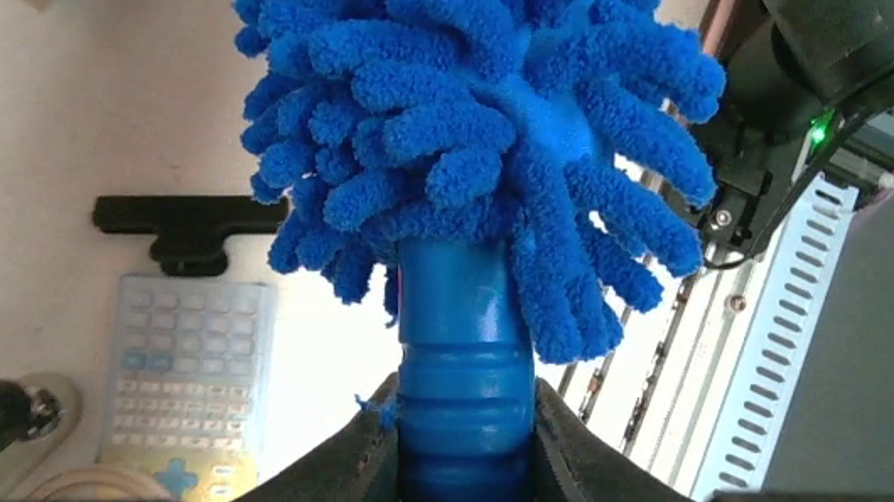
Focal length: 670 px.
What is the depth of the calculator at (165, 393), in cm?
32.9
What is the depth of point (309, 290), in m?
0.363
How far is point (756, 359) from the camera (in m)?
0.394
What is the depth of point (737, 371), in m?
0.392
